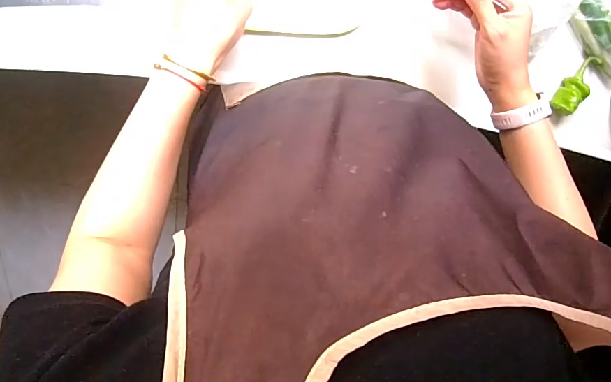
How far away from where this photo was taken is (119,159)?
34.7 cm

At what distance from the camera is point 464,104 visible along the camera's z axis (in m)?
0.488

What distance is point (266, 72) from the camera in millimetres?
436

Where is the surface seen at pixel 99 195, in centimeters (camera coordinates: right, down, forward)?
(-17.6, 0.4, 34.0)

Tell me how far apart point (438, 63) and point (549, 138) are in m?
0.180

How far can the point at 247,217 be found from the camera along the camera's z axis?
0.243 m

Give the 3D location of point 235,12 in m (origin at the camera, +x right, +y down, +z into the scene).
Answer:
(-0.060, -0.160, 0.358)

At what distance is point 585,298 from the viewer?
0.715 feet

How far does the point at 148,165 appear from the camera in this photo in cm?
34.7

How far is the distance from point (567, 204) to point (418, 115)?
16.2cm

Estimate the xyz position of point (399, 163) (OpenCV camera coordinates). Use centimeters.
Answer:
(6.5, -1.9, 29.2)

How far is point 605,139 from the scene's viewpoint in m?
0.529

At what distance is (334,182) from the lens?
26.3cm

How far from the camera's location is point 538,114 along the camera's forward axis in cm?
34.2

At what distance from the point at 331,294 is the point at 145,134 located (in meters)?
0.231
